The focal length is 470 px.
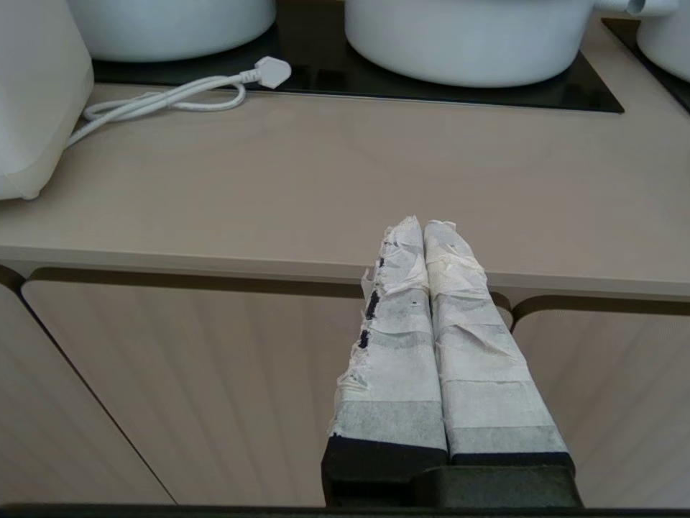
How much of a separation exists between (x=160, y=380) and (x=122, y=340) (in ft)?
0.220

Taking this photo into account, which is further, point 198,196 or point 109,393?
point 109,393

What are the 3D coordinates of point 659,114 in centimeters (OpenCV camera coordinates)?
(37.0, -17.1, 52.5)

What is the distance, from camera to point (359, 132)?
1.612ft

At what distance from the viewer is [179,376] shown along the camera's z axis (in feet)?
1.584

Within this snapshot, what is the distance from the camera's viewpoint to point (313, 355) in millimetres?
436

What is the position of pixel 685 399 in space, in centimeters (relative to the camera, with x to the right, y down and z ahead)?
(33.9, 14.0, 43.8)

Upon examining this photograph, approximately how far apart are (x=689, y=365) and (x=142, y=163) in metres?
0.533

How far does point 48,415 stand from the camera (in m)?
0.568

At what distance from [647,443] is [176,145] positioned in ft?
1.978

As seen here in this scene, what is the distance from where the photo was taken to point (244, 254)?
1.196 feet

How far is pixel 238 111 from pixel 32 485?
0.646 meters

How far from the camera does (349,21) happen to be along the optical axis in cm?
61.3

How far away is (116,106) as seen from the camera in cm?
51.8

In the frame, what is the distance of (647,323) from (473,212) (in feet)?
0.558

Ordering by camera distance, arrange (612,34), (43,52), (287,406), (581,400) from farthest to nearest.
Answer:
(612,34) > (287,406) > (581,400) > (43,52)

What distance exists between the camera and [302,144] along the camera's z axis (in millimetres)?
473

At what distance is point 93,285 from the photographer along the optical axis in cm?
39.9

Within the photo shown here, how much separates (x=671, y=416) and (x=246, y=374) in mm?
440

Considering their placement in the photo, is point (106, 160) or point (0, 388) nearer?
point (106, 160)

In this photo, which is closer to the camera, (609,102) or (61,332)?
(61,332)

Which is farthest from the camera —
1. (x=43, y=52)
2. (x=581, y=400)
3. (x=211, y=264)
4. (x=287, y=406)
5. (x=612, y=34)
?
(x=612, y=34)

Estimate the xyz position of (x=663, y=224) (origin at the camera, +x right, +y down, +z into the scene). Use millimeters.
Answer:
(276, -30, 385)
